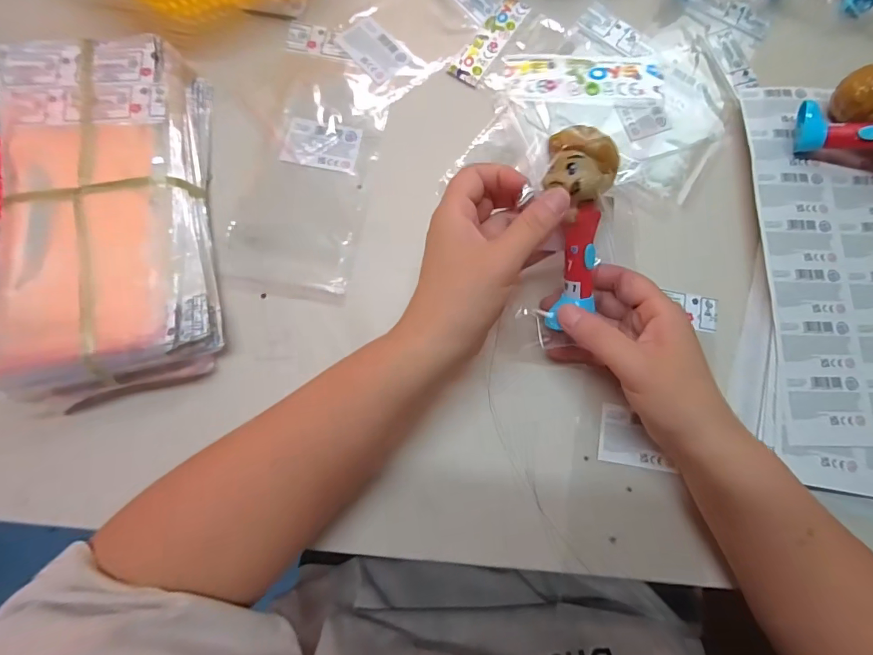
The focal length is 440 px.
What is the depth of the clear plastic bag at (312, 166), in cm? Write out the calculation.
Edges: (341, 63), (269, 292)
True size: about 19.3 cm
Apparent size = sqrt((341 - 269)^2 + (292 - 63)^2) = 240 px
Distance from the camera = focal length * true size / apparent size = 440 * 19.3 / 240 = 35.4 cm
